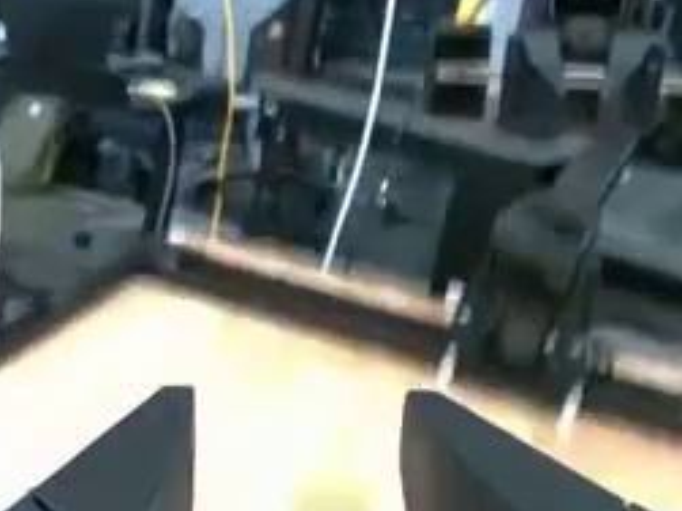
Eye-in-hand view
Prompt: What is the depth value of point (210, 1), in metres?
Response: 3.334

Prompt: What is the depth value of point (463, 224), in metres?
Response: 1.226

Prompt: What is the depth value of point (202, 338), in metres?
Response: 0.764

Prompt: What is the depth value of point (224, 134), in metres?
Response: 2.773

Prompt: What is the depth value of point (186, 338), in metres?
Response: 0.755

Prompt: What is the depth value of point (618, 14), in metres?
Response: 0.573

